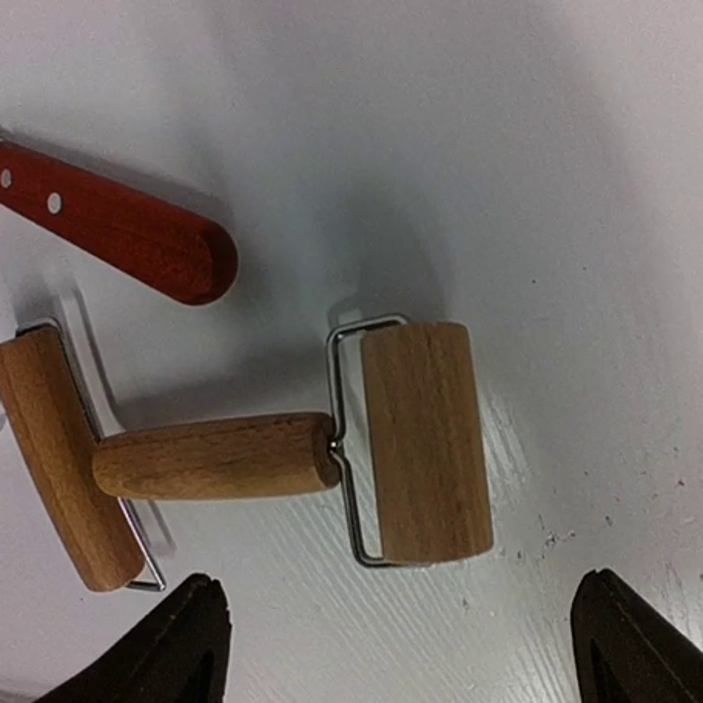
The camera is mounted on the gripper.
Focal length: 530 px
After a vertical flip of this frame, where would the red handle appear: right or left?
[A] right
[B] left
[B]
After rotating the image a quarter turn to the left, would the thick roller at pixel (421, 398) sit below or above the red handle?
[A] above
[B] below
[A]
A caption banner slides in from one edge of the photo. From which edge, bottom or top, must it come to cover the thick roller before the red handle?
[A] bottom
[B] top
[A]
